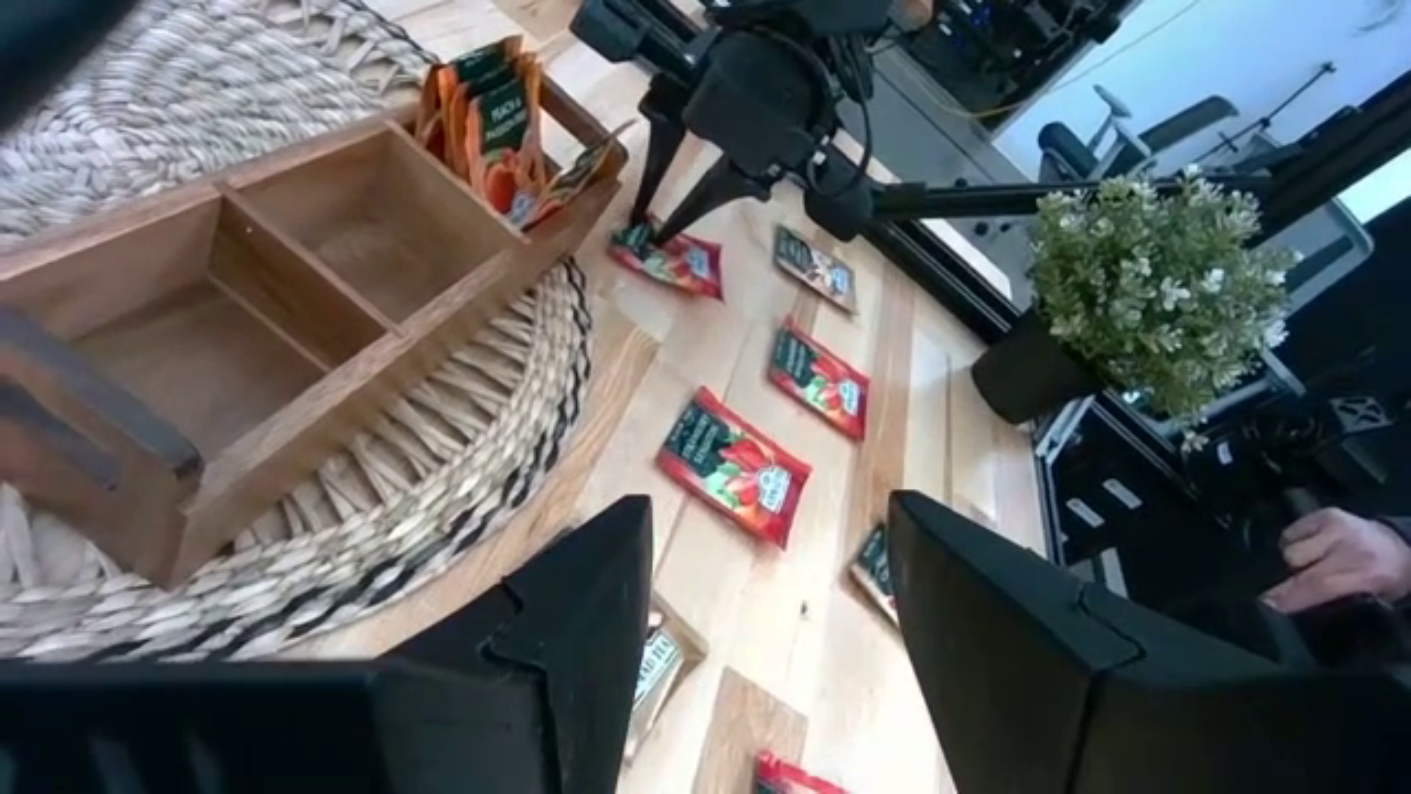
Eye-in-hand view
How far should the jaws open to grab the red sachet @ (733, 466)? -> 7.5 cm
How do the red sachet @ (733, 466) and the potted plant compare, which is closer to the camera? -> That would be the red sachet.
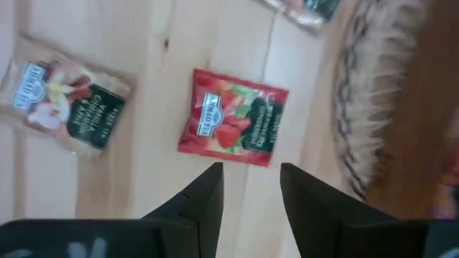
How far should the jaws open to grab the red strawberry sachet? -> 7.2 cm
